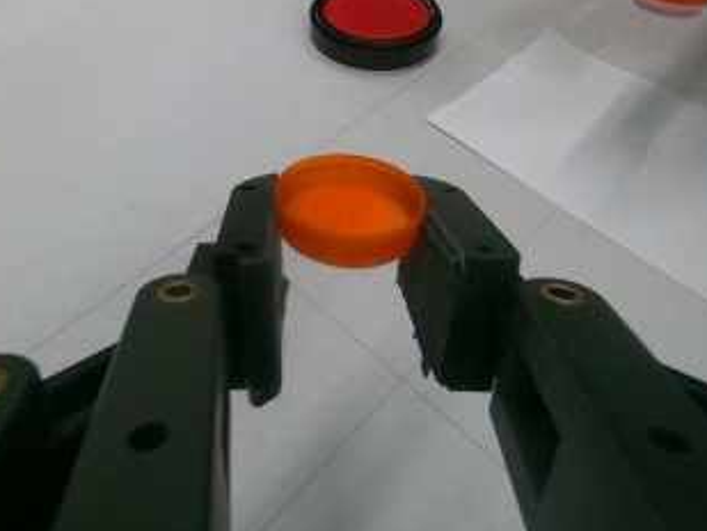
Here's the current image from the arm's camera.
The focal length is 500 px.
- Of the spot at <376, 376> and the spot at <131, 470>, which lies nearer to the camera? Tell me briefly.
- Going with the spot at <131, 470>.
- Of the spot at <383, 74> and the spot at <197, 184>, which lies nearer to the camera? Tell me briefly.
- Going with the spot at <197, 184>.
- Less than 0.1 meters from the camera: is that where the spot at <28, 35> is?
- no
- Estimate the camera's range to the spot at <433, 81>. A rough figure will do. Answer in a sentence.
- It's 0.25 meters away.
